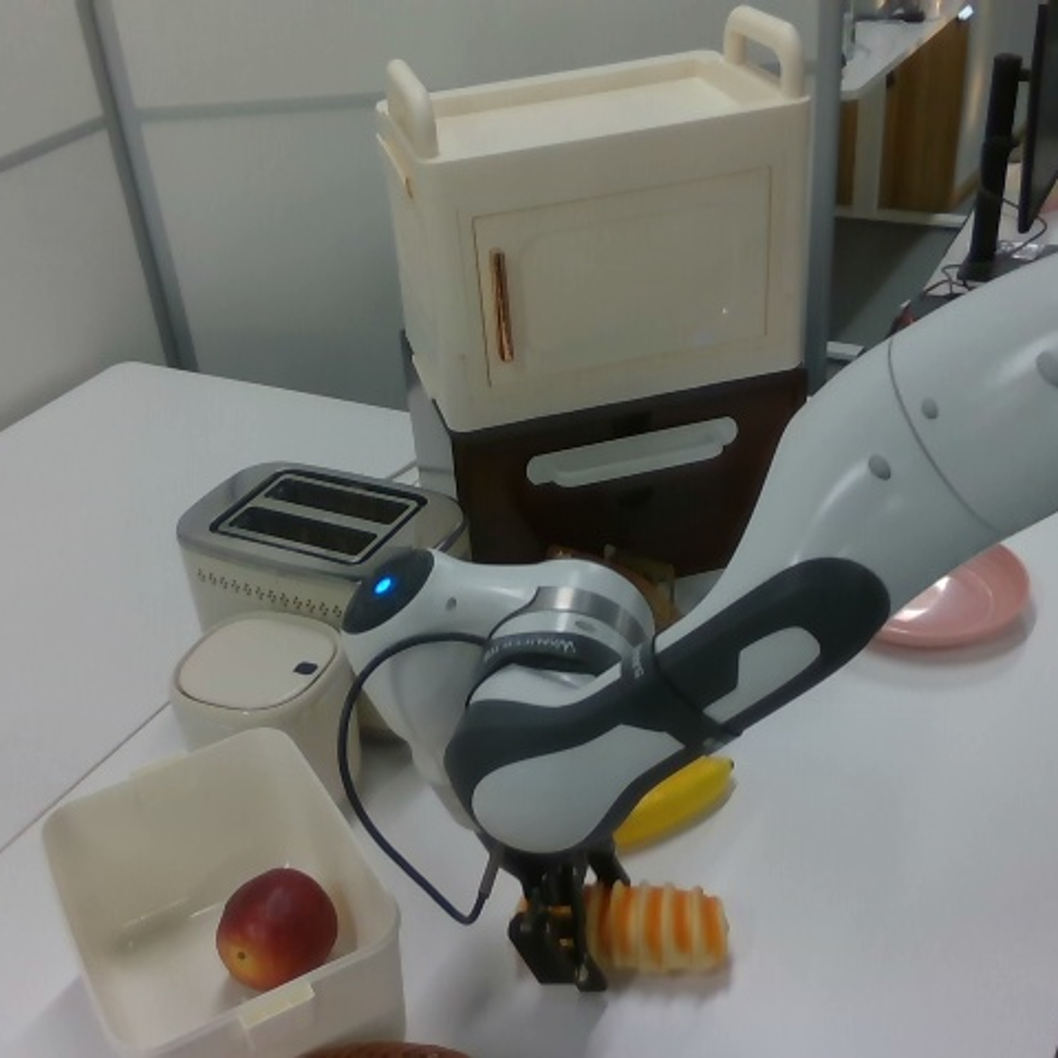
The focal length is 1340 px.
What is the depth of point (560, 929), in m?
0.905
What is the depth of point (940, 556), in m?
0.618
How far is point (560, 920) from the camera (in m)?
0.910
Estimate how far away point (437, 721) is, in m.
0.787
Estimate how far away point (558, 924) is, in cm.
90.6
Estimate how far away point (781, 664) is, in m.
0.628
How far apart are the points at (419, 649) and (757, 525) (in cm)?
22.1
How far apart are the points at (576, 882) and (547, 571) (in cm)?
24.7
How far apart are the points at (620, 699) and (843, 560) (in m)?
0.126
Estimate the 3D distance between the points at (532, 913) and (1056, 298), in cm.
51.2
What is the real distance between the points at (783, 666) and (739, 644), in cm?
2.4
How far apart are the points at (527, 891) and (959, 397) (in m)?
0.463
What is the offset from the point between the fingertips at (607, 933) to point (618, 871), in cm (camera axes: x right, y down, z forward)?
0.9, -4.0, 1.6
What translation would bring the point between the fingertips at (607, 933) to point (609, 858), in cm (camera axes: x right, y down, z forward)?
0.2, -5.2, 0.8
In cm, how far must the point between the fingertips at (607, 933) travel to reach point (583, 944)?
6.5
